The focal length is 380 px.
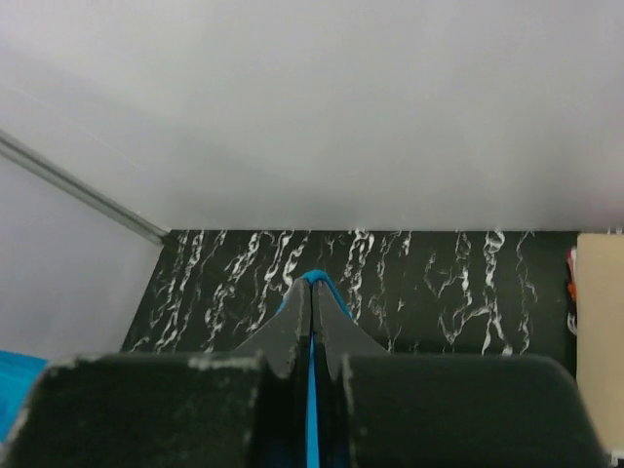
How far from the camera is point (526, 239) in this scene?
0.552 metres

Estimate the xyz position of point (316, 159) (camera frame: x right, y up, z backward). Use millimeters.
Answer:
(1, 107, -518)

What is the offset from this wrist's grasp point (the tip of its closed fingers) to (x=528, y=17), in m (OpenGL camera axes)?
(0.161, 0.185, -0.133)

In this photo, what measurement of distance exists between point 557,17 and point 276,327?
0.320 metres

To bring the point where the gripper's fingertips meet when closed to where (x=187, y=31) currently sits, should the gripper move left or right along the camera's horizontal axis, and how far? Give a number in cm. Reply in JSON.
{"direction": "left", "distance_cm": 12.2}

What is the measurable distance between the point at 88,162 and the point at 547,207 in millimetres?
744

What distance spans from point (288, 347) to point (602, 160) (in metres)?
0.453

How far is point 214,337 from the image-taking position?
2.370 ft

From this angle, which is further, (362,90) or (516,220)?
(516,220)

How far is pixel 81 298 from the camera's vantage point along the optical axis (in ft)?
2.640

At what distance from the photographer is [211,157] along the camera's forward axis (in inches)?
22.58

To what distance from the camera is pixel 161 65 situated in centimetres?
41.5

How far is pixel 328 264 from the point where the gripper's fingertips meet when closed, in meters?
0.537

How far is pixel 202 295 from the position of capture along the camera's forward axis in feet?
2.578

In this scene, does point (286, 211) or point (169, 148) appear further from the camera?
point (286, 211)

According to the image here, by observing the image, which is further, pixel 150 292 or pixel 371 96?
pixel 150 292

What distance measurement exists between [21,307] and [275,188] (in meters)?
0.541

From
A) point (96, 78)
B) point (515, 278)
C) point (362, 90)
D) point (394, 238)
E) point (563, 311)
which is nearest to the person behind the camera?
point (362, 90)

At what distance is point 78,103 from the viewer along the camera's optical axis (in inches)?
20.34

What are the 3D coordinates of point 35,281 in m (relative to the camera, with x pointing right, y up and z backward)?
(-0.542, -0.083, -0.730)

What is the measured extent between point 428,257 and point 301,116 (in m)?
0.308

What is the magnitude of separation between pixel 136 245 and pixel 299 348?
935 millimetres

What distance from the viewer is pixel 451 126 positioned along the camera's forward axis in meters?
0.404

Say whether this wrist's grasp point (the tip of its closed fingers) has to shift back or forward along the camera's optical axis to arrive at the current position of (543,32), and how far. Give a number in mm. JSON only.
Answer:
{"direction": "forward", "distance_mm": 141}

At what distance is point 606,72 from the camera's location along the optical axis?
309 millimetres

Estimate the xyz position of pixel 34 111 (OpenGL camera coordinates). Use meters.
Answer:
(-0.419, 0.189, -0.562)

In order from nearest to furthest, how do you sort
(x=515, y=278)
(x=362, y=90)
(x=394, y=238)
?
(x=362, y=90) → (x=515, y=278) → (x=394, y=238)
